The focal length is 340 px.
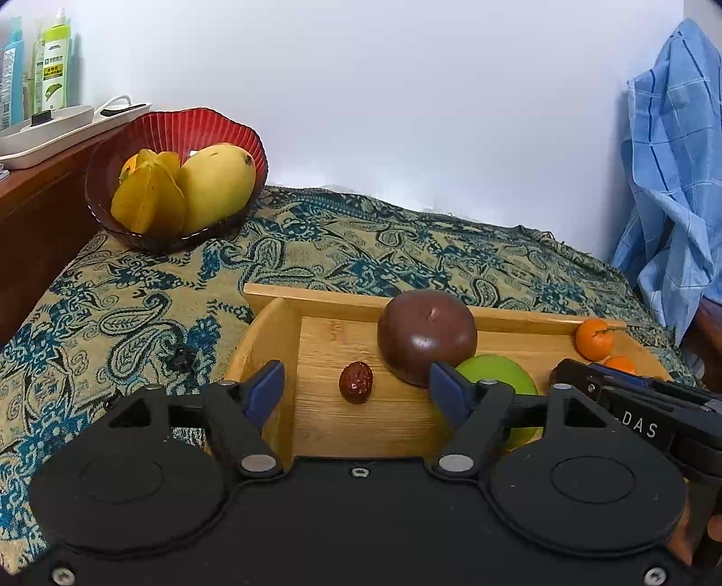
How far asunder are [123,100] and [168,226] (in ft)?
1.21

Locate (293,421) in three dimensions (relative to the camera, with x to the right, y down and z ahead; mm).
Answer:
(-36, 75, 171)

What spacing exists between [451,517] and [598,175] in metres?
0.75

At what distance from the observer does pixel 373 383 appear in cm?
20.2

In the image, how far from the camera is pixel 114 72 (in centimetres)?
38.8

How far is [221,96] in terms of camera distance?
0.45 metres

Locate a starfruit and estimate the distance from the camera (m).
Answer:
(149, 203), 0.244 m

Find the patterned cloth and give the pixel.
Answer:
[342, 243]

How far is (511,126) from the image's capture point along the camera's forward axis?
499 mm

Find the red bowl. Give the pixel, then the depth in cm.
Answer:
[180,131], 36.6 cm

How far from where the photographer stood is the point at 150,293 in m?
0.24

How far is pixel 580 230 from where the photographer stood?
2.033 ft

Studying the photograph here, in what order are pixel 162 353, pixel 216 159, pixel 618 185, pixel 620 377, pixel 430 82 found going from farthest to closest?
1. pixel 618 185
2. pixel 430 82
3. pixel 216 159
4. pixel 162 353
5. pixel 620 377

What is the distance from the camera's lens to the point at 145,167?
223 mm

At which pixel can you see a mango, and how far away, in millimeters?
(216,182), 286 millimeters

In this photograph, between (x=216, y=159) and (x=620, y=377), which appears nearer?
(x=620, y=377)

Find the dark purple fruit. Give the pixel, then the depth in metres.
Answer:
(427, 340), 0.188 metres

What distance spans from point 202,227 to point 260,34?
1.129 ft

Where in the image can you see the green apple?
(501, 376)

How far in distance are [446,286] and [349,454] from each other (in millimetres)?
202

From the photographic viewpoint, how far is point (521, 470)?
5.3cm

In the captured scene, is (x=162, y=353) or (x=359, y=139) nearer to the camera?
(x=162, y=353)

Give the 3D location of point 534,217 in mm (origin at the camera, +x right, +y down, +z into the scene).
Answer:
(351, -133, 602)
